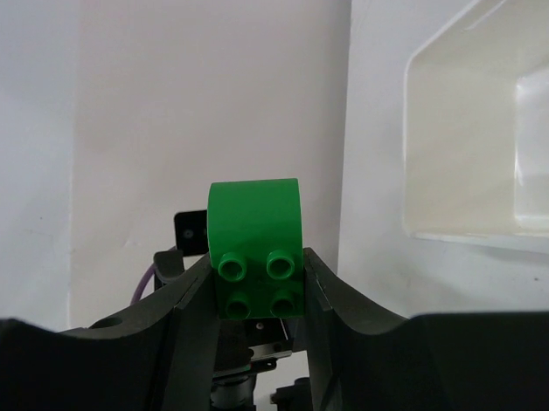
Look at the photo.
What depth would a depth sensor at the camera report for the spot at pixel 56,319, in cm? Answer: 71.3 centimetres
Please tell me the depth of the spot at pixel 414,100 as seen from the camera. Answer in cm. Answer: 27.0 centimetres
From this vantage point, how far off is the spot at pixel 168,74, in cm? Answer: 71.4 centimetres
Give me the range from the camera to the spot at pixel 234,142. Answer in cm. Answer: 74.1 centimetres
